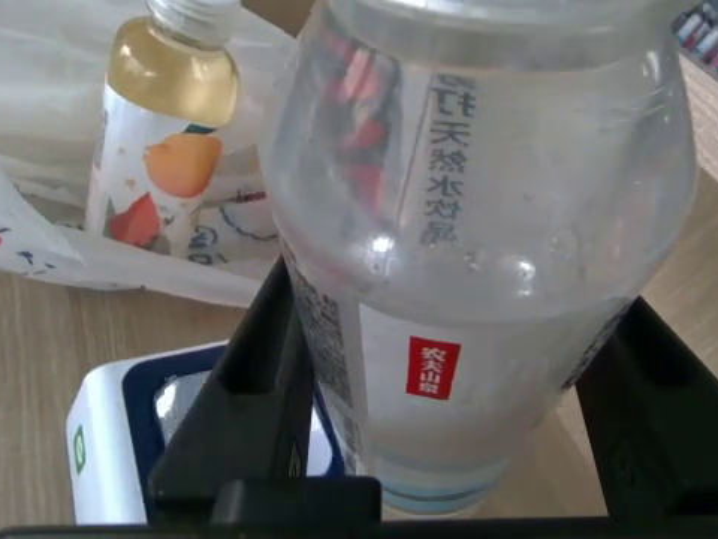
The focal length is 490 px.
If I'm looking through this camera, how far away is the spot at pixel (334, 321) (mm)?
Around 73 mm.
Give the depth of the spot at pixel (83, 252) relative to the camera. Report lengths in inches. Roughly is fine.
Around 10 in.
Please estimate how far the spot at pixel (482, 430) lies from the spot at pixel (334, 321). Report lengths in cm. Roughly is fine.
Around 4 cm.
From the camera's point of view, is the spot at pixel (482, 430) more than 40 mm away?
Yep.
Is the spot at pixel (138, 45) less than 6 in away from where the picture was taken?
Nope.
